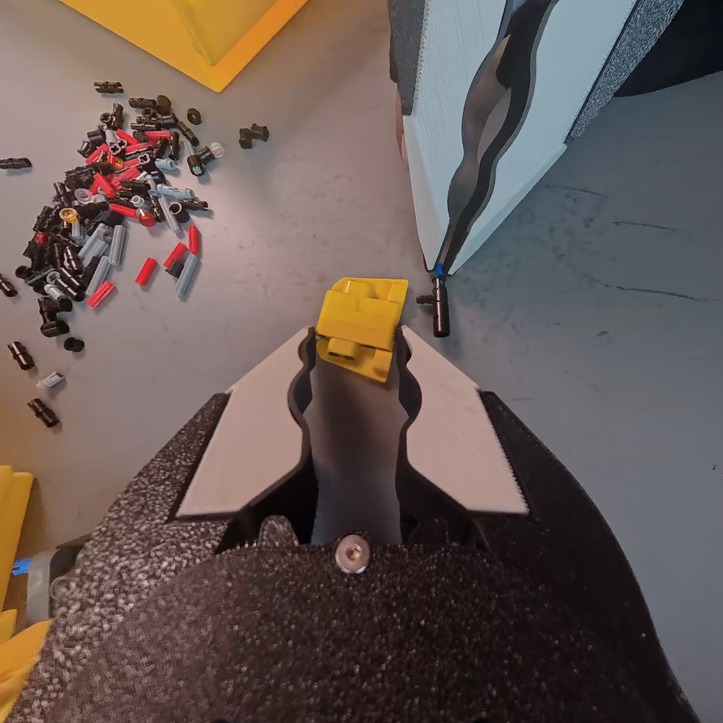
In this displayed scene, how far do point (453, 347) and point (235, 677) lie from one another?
138mm

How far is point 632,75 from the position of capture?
0.551 feet

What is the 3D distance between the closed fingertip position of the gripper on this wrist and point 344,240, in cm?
5.5

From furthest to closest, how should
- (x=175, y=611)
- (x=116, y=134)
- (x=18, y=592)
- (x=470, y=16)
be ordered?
(x=116, y=134), (x=18, y=592), (x=470, y=16), (x=175, y=611)

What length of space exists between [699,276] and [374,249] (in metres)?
0.17

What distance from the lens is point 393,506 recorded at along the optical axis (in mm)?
139

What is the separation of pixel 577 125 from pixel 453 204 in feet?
0.21

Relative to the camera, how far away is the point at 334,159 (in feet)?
0.58

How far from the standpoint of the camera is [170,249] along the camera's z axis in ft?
0.56

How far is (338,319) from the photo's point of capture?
0.15 m

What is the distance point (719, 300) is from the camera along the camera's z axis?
0.492 ft

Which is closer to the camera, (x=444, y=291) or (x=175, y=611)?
(x=175, y=611)

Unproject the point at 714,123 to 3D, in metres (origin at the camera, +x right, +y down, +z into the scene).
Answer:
(0.198, -0.134, 0.170)

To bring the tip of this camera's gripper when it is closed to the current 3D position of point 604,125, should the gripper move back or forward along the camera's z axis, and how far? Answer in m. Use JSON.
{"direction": "forward", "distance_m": 0.021}

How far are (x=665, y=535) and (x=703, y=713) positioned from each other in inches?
2.46

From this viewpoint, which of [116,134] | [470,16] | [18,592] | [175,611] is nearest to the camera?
[175,611]

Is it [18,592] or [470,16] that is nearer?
[470,16]

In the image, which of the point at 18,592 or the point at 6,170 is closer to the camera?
the point at 18,592

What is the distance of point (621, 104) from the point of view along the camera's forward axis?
17.6cm

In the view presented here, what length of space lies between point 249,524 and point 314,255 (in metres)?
0.14

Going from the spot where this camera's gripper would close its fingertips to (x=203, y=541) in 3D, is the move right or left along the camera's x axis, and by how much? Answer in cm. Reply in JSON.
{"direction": "left", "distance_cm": 3.0}

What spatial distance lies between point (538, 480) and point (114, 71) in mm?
323

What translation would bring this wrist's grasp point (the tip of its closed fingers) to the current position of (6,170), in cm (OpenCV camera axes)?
(-21.8, -10.3, 3.4)

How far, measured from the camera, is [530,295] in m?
0.16

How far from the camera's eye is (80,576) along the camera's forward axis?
0.05 metres

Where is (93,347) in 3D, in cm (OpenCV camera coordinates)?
(-14.2, -0.7, 16.1)

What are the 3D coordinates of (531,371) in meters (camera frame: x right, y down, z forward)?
(0.083, 0.005, 0.148)
